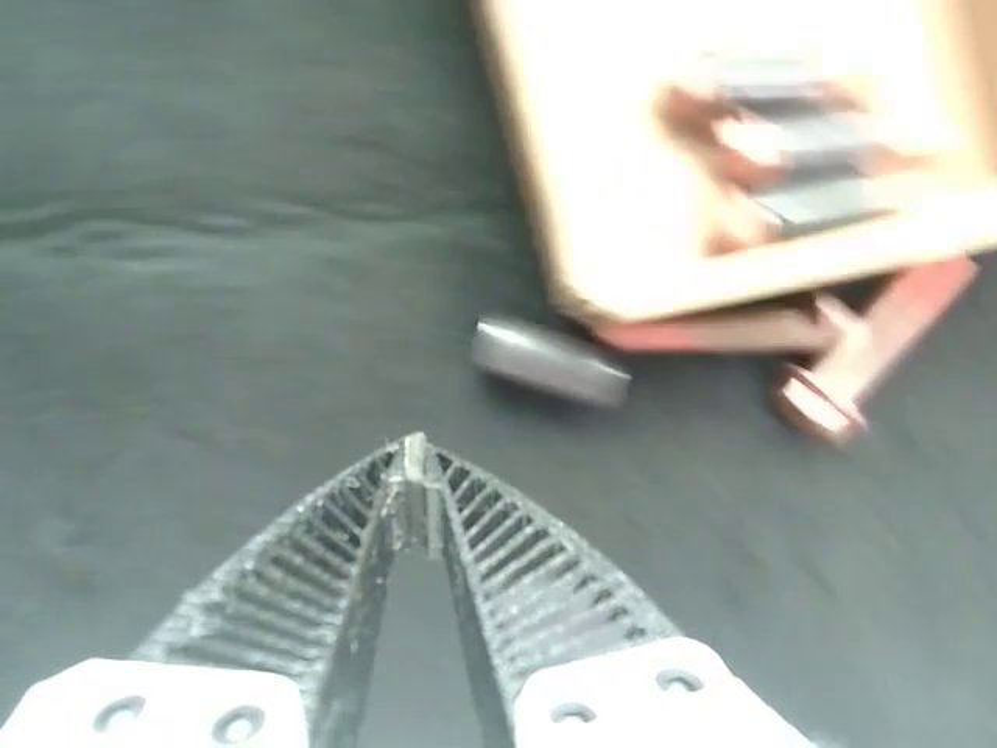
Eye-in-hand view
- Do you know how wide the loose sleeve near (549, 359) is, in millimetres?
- Approximately 17 mm.
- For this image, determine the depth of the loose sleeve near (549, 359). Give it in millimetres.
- Estimated at 189 mm.
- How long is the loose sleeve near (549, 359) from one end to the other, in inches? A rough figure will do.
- Best guess, 2 in.
